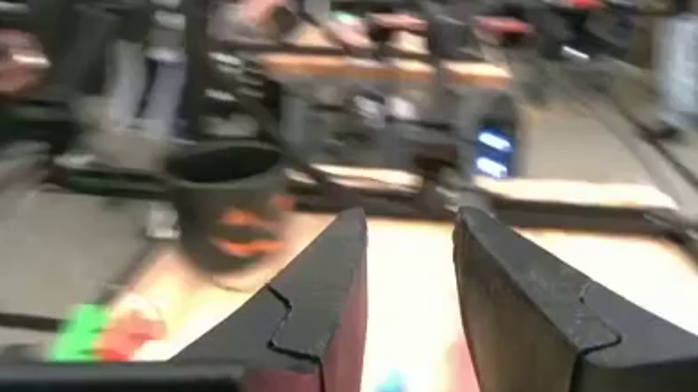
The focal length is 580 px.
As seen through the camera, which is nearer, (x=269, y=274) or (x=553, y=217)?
(x=269, y=274)

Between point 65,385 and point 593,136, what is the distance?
12.674 ft

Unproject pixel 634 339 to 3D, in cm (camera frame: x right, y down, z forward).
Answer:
(3.1, 1.5, 6.3)

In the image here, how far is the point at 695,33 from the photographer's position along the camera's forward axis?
12.424ft

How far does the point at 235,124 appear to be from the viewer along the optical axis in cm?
88.6

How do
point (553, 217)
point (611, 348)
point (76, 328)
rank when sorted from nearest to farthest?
point (611, 348) → point (76, 328) → point (553, 217)

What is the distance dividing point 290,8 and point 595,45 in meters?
3.087

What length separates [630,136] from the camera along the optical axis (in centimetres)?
357.3

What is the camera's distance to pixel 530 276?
80mm

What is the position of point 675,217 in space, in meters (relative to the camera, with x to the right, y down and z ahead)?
(0.484, 0.031, 0.844)

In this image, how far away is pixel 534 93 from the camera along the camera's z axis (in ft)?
14.226

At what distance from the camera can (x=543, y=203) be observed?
0.895 meters

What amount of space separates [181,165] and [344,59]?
1.128 metres

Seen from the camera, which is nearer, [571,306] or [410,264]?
[571,306]

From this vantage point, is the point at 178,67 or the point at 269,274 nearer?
the point at 269,274

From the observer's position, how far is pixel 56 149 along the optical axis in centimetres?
92.3

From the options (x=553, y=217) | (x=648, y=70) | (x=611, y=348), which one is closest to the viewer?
(x=611, y=348)

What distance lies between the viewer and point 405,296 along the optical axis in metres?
0.705

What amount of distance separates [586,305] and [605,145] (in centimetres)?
366.7

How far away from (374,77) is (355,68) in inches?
2.64

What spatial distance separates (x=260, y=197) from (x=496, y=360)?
608 millimetres

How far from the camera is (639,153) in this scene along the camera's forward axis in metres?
3.318

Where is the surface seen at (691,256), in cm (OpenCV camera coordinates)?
(47.1, 8.3, 78.8)
